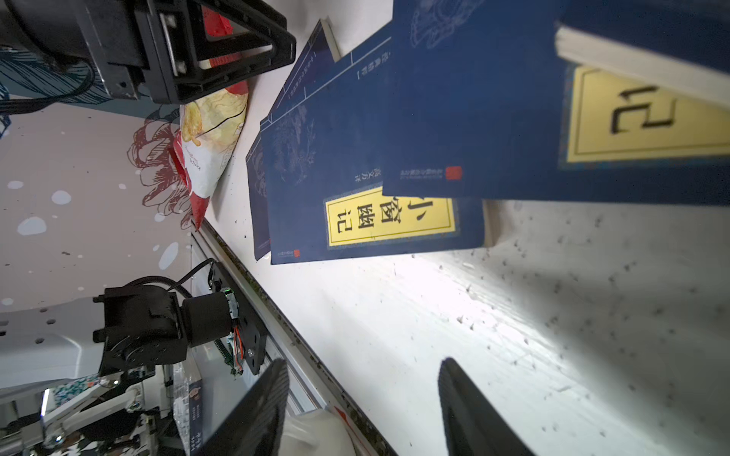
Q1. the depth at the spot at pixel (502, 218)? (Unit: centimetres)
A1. 12.2 centimetres

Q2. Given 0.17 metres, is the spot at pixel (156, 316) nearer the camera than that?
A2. no

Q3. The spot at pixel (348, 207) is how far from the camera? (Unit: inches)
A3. 6.8 inches

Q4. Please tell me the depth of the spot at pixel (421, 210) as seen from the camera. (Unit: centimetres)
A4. 13.8 centimetres

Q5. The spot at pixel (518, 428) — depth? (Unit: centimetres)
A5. 12.3 centimetres

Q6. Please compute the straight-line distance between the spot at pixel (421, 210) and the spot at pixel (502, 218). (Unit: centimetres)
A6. 3.9 centimetres

